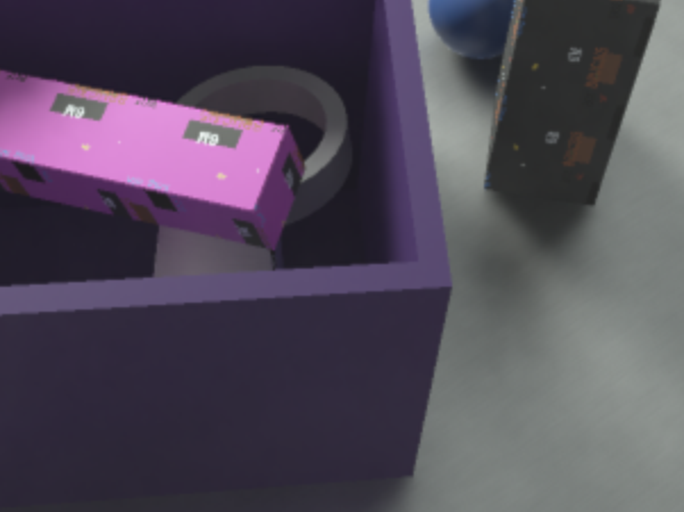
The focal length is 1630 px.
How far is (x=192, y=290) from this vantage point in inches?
28.25

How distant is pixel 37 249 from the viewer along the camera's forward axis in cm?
97.2

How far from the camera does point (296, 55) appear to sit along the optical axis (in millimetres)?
877

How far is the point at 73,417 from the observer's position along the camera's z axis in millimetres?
805

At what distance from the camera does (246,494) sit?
90.6 cm

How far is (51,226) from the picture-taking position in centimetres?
98.0

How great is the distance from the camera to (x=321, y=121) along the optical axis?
33.68 inches
